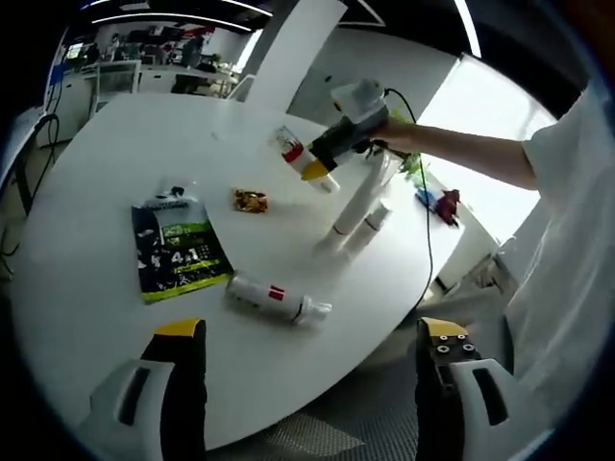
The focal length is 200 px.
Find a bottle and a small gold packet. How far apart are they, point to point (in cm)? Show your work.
Bottle: pixel (287, 144), depth: about 31.0 cm
Small gold packet: pixel (249, 202), depth: about 34.2 cm
Difference across the image: about 11.4 cm
Depth difference = 34.2 - 31.0 = 3.2 cm
Distance = sqrt(difference across the image^2 + depth difference^2) = sqrt(11.4^2 + 3.2^2) = 11.8 cm
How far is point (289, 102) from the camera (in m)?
2.699
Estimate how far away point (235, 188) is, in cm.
35.4
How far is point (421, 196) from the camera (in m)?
1.077
